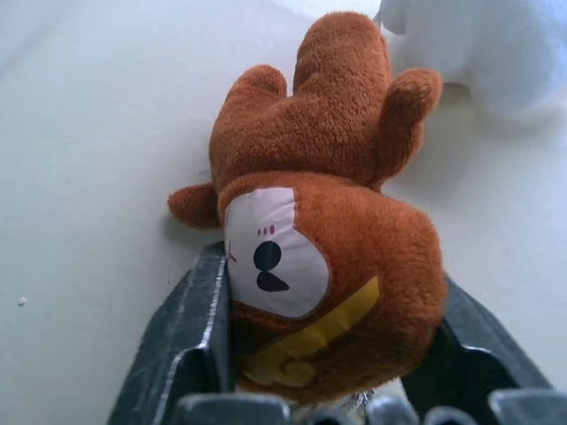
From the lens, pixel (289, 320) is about 6.8 cm away.
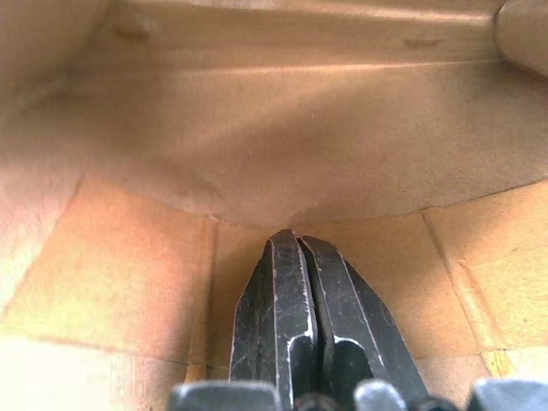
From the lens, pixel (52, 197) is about 8.7 cm away.
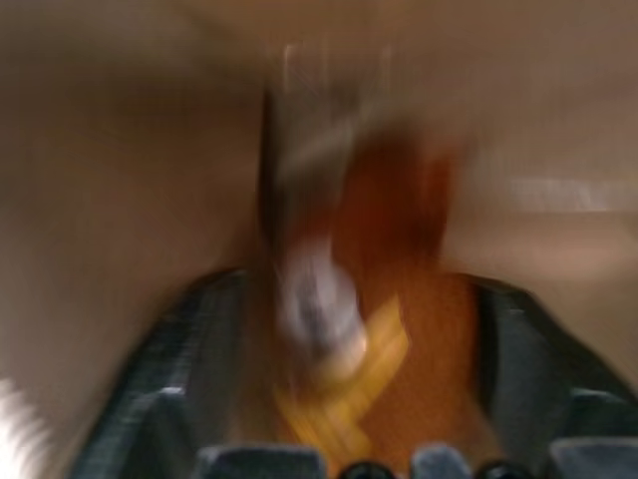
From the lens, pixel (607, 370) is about 6.4 cm away.
